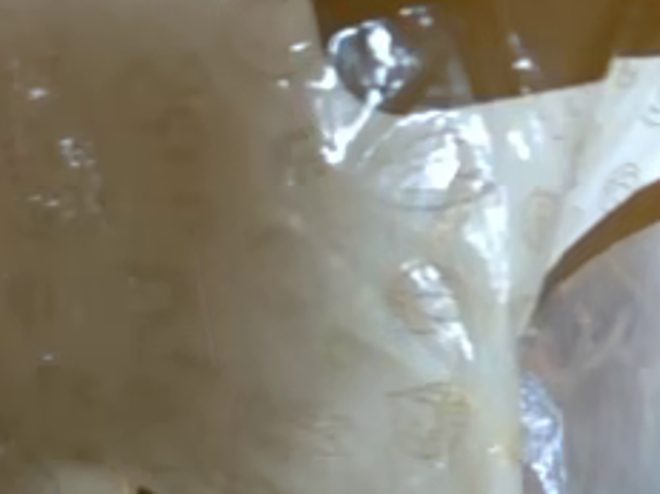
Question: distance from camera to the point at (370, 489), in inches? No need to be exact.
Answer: Roughly 4 inches from the viewpoint.

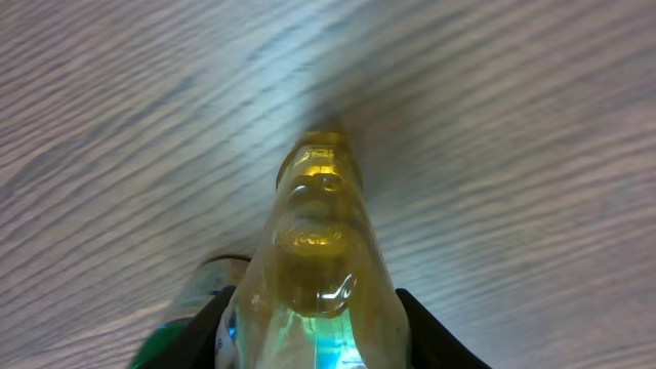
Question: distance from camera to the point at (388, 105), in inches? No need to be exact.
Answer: Roughly 7 inches from the viewpoint.

